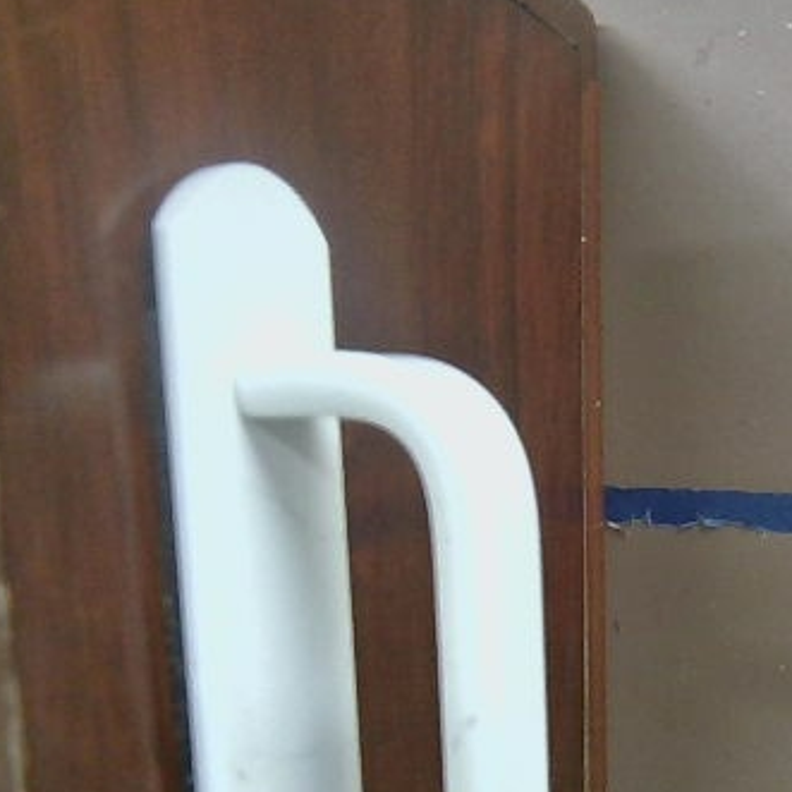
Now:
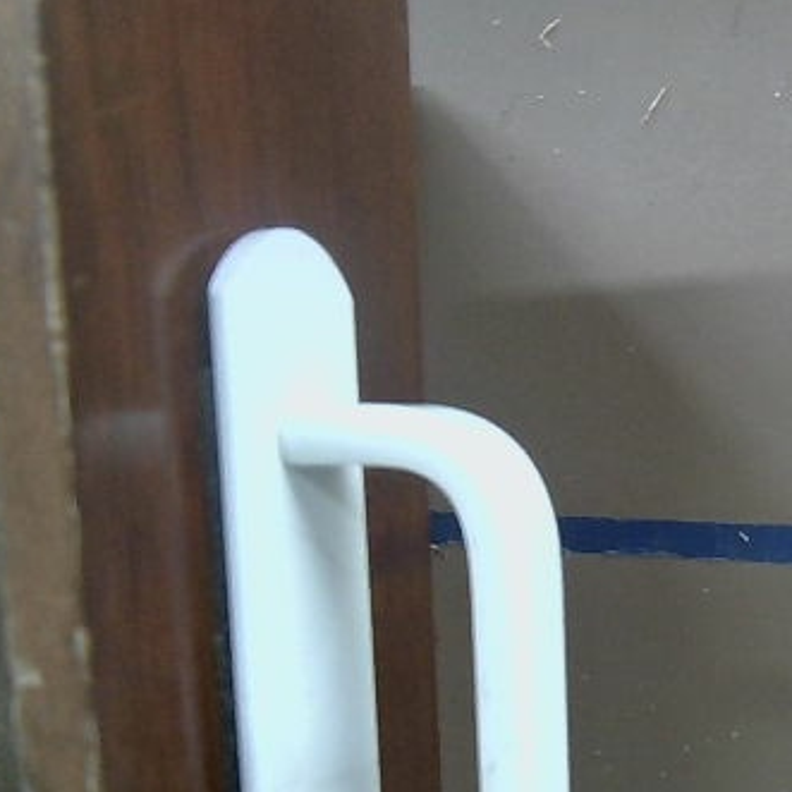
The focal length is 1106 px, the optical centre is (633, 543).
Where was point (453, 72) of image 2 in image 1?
[644, 9]
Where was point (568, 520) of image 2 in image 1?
[760, 496]
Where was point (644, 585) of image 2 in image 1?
out of view
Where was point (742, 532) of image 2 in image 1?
out of view
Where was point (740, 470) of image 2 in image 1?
out of view
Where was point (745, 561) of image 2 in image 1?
out of view
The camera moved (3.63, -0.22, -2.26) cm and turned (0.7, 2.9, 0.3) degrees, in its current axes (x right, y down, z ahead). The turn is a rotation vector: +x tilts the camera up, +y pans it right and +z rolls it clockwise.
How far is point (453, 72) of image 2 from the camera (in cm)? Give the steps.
Same point in image 1: (644, 9)
Lens distortion: small
With the camera's turn undone = (644, 9) rotated by (-0.7, -2.9, -0.3) degrees = (585, 25)
Disparity in x = 585 - 453 = 132 px
Pixels from centre = 585 - 633 = -48 px
Depth = (focal length * move right - pixels from centre * move ahead) / disparity = (1106 * 3.63 - (-48) * (-2.26)) / 132 = (4014.78 - 108.48) / 132 = 3906.3 / 132 = 29.6 cm
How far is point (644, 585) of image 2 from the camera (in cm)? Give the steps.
Same point in image 1: out of view, so can't triangulate
Estimated depth: about 29.3 cm
